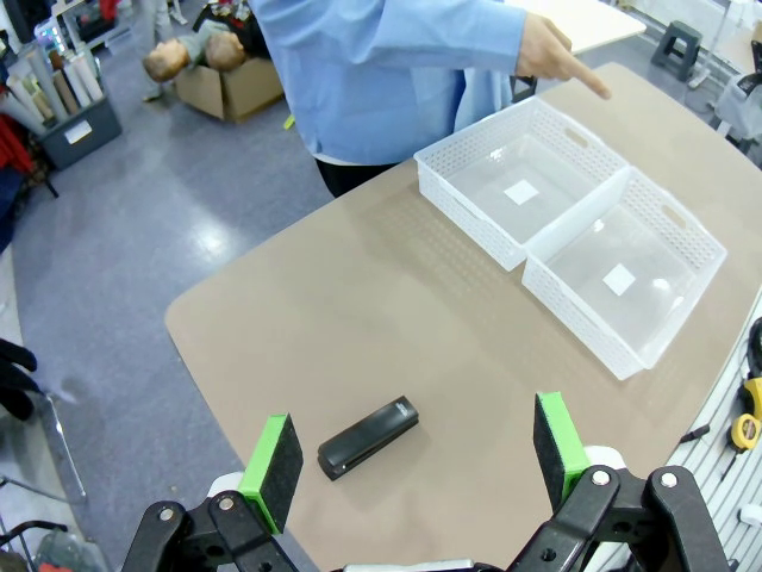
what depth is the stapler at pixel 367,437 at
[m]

It's about 0.433 metres away.

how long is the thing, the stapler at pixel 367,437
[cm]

It measures roughly 11.8 centimetres.

